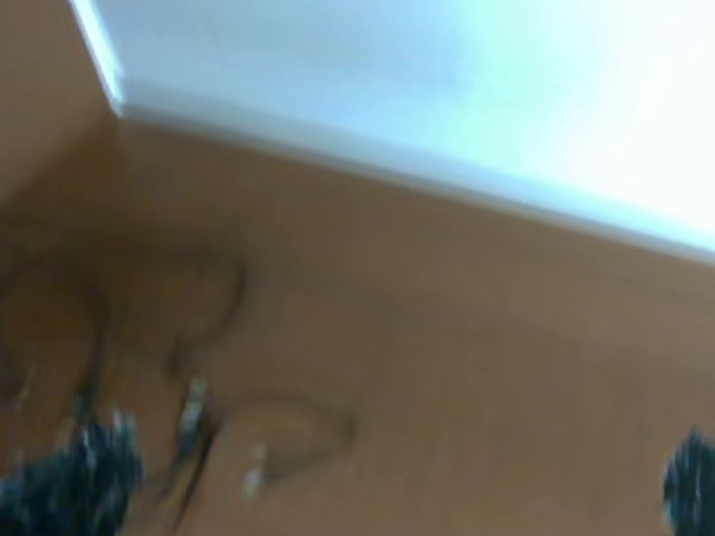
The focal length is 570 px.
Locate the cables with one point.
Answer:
(191, 421)

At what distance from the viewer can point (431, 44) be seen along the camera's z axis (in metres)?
0.518

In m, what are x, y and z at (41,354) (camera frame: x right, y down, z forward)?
(-0.257, 0.071, 0.489)

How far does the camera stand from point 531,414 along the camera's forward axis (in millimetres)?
441

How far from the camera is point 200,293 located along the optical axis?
52.7 cm

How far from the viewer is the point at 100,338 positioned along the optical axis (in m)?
0.497

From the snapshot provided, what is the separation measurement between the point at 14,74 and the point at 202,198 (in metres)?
0.212

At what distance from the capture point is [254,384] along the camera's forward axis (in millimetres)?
466

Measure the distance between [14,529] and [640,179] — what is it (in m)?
0.572

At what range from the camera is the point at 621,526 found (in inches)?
15.14

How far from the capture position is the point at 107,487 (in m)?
0.091

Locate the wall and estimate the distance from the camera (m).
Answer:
(552,69), 0.490 m

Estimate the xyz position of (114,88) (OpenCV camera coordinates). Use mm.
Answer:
(-290, -216, 709)

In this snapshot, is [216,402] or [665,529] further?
[216,402]

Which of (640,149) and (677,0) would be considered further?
(640,149)

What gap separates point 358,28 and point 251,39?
0.122 m

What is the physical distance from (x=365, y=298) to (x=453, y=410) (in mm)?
131

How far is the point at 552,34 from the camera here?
1.534 ft
